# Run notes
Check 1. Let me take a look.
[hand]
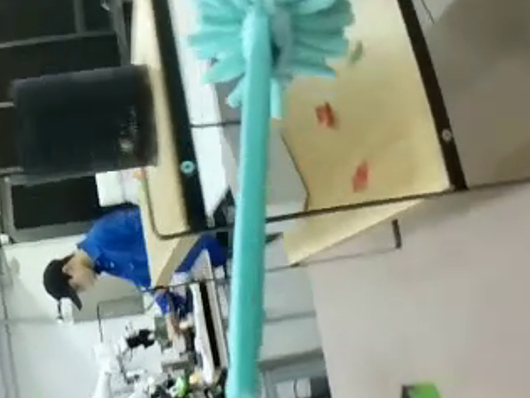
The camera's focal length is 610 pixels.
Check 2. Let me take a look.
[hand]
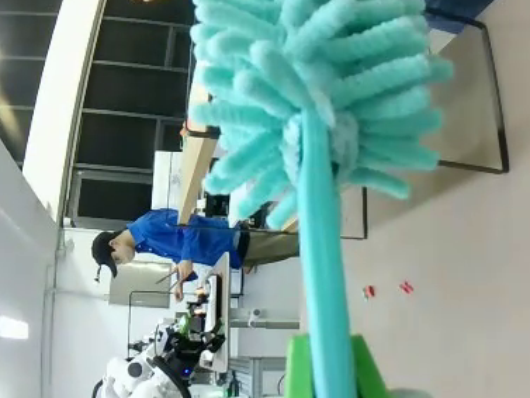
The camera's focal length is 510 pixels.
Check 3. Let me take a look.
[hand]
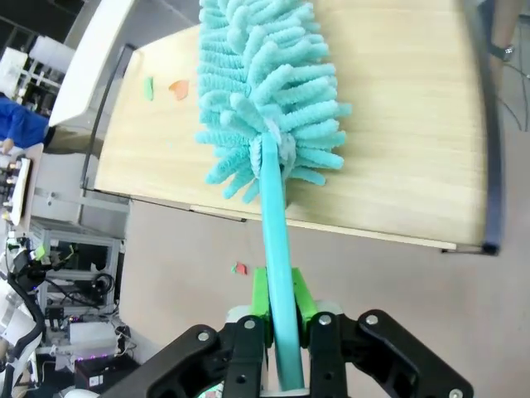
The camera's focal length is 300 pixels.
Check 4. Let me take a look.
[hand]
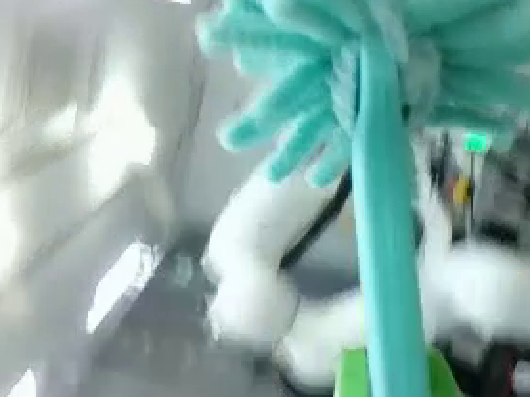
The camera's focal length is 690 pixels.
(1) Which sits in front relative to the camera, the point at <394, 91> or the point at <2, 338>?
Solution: The point at <394, 91>
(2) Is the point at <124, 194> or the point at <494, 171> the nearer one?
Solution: The point at <494, 171>
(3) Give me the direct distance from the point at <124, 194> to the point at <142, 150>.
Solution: 39.3 cm
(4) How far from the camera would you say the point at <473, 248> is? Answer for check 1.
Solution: 64.4 cm
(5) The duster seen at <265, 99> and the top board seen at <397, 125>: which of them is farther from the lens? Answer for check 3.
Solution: The top board
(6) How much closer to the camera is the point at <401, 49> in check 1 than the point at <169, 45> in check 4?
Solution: 439.4 cm
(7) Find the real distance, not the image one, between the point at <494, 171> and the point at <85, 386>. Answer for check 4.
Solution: 276.6 cm
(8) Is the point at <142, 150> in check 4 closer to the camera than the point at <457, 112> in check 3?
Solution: Nope
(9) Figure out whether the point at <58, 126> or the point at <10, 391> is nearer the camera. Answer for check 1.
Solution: The point at <58, 126>
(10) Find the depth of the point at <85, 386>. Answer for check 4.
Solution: 392.1 cm
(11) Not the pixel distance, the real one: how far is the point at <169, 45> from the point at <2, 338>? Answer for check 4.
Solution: 252.4 cm
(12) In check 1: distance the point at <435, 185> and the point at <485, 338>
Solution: 30.8 cm
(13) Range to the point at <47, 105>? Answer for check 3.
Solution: 345.6 cm
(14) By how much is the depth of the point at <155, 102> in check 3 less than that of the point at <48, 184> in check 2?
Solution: 536.3 cm
